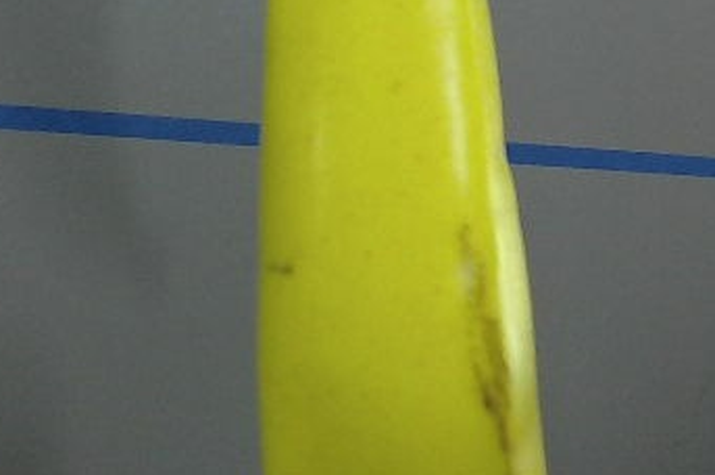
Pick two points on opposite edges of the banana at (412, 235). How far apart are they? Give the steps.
Real span ≈ 3.6 cm
Edges: (258, 246), (518, 228)
Span in pixels = √((518 − 258)² + (246 − 228)²) = 261 px
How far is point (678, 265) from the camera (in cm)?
47.2
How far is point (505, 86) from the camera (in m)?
0.454
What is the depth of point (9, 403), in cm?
38.6
